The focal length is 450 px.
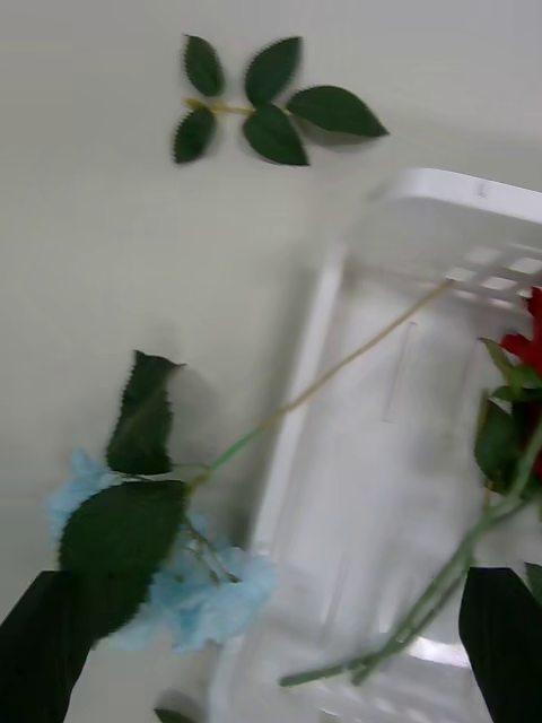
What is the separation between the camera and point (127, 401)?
33.9cm

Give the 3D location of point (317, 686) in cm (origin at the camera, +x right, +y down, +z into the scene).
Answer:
(3.9, 23.8, 32.3)

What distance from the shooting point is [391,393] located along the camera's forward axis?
315mm

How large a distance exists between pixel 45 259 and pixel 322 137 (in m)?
0.23

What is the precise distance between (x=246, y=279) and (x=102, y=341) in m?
0.12

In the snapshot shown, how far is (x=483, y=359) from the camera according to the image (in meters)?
0.31

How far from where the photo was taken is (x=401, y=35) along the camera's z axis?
1.053 feet

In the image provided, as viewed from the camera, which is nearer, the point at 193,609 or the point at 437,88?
the point at 193,609

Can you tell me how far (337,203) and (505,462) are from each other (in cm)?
20.9

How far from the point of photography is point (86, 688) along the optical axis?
0.35 meters

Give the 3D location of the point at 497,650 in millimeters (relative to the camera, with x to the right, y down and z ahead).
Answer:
(45, 56, 85)

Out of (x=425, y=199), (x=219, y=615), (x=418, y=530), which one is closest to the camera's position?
(x=425, y=199)

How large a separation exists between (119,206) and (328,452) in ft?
0.81

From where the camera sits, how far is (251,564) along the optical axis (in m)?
0.29

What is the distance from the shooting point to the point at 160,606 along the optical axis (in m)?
0.27

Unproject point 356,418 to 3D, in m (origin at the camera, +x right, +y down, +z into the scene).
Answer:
(0.065, 0.040, 0.318)

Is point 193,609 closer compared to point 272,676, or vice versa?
point 193,609

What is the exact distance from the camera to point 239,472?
339 millimetres

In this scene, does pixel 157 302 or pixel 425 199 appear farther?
pixel 157 302

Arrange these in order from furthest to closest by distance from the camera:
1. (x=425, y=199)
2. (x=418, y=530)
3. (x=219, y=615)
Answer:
1. (x=418, y=530)
2. (x=219, y=615)
3. (x=425, y=199)

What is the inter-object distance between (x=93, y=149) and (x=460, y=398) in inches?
13.22

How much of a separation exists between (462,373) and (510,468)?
7.2cm

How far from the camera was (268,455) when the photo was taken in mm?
336
